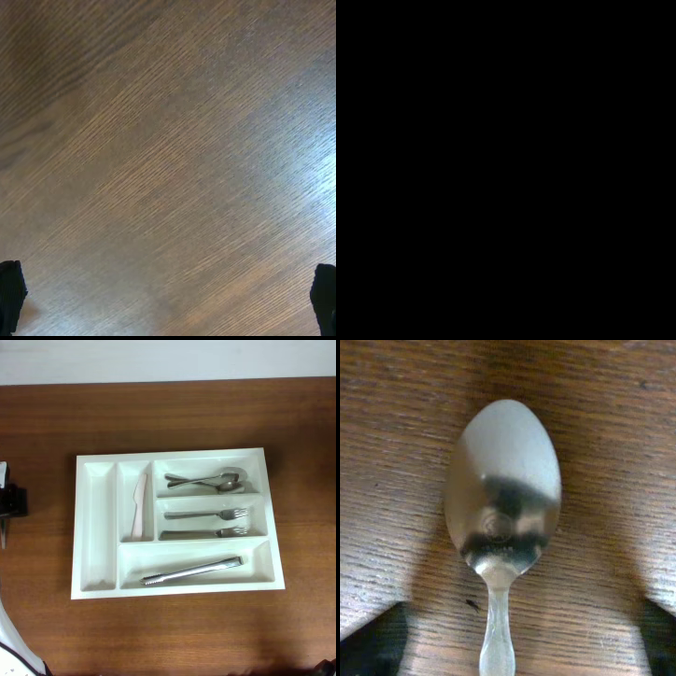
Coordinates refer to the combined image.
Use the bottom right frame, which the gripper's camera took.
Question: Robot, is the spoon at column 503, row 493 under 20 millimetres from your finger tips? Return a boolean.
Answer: False

